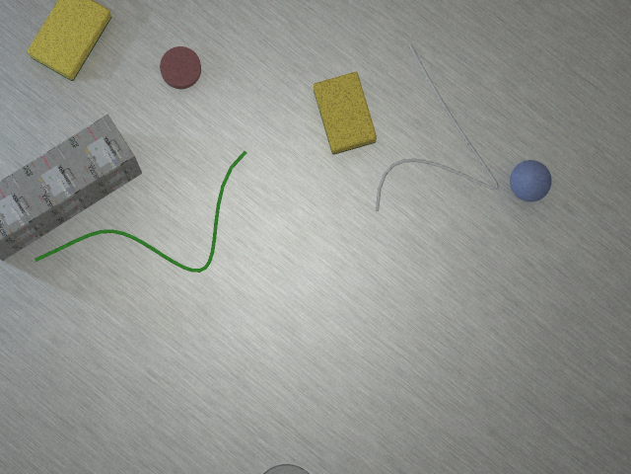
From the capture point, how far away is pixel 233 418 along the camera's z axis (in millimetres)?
2872

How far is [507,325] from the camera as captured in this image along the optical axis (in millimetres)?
2891

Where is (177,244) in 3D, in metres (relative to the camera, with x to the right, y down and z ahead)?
(-0.187, 0.010, 2.902)

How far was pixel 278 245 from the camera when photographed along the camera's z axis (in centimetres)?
290.3

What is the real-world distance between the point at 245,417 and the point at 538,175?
1.676ft

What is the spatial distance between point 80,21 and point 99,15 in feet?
0.09

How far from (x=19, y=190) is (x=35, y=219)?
0.04 metres

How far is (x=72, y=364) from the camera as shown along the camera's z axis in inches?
113.36

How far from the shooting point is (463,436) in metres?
2.87

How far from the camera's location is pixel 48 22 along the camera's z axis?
2904 mm

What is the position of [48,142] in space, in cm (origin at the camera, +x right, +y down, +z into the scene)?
(-36.5, -12.9, 291.9)

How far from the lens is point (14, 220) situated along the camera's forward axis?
276.3 centimetres

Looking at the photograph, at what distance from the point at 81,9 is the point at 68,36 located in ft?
0.13

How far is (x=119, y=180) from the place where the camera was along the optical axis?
286.4 centimetres
